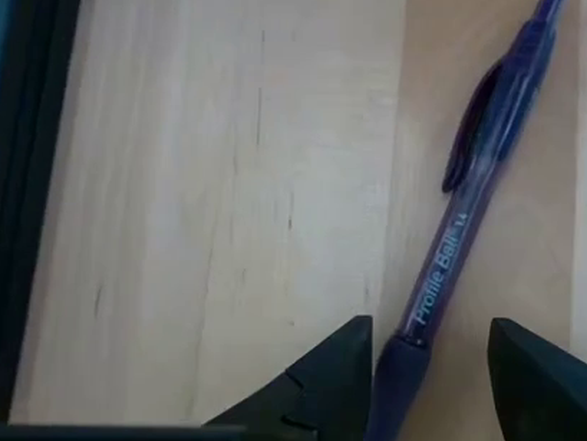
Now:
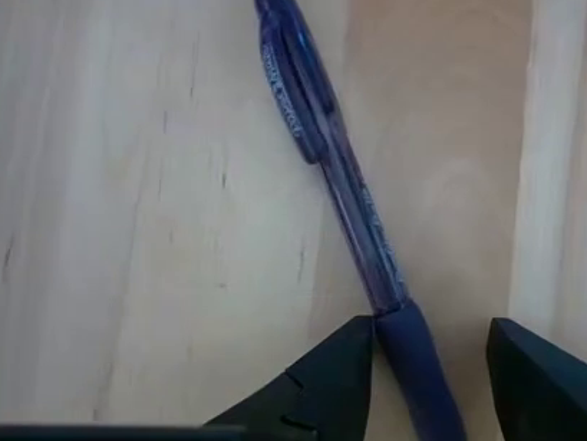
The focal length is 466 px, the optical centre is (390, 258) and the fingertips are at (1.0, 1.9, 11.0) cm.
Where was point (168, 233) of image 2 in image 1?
[240, 273]
